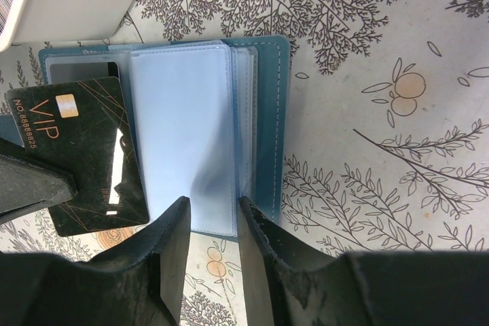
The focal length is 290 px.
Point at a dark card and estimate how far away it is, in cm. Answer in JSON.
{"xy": [70, 118], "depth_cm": 15.1}
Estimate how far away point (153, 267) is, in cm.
6.8
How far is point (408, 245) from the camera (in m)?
0.127
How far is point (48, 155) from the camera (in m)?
0.155
